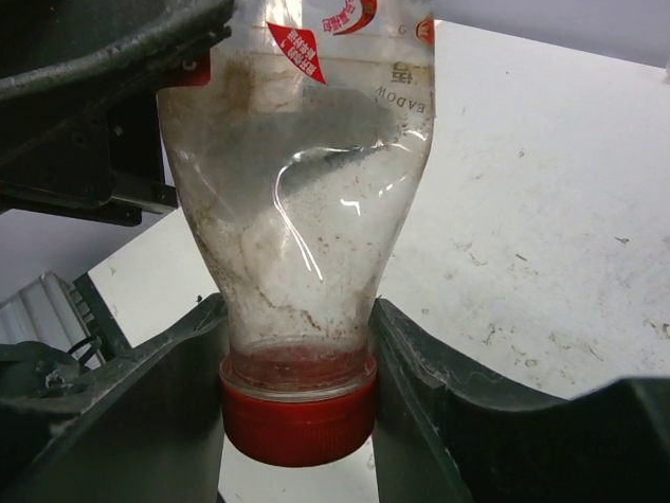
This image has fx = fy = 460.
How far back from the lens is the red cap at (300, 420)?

10.0 cm

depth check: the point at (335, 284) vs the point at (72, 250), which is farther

the point at (72, 250)

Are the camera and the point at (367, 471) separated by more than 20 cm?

yes

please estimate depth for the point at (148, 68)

7.8 cm

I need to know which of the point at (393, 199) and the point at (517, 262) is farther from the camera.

the point at (517, 262)

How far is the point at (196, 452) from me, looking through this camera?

9.6 cm

